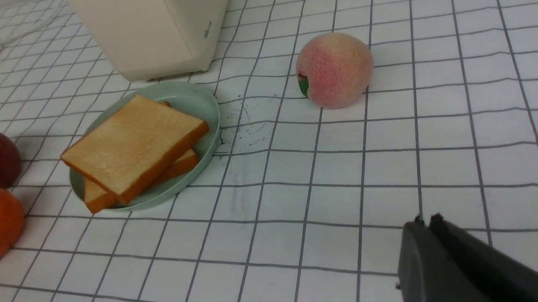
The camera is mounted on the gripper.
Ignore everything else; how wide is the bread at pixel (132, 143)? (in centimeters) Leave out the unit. 11
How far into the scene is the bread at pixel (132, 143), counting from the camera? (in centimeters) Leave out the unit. 40
